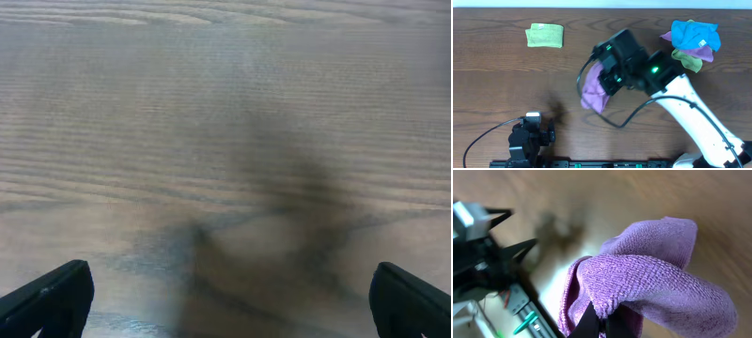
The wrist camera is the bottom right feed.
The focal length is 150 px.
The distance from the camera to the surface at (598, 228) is 38.6 centimeters.
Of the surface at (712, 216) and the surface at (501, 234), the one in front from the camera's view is the surface at (712, 216).
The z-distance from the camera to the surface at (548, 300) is 40.4 centimeters.
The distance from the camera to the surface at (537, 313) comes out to 38.7 centimeters.
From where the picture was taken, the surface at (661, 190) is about 35.7 centimeters away.
